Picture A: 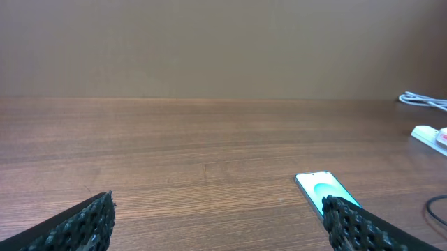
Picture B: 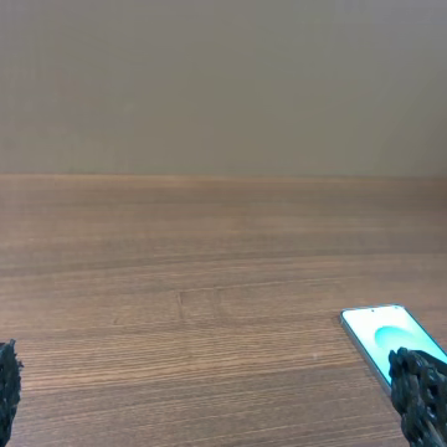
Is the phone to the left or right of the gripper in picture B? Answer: Right
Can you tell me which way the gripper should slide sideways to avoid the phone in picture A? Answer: Left
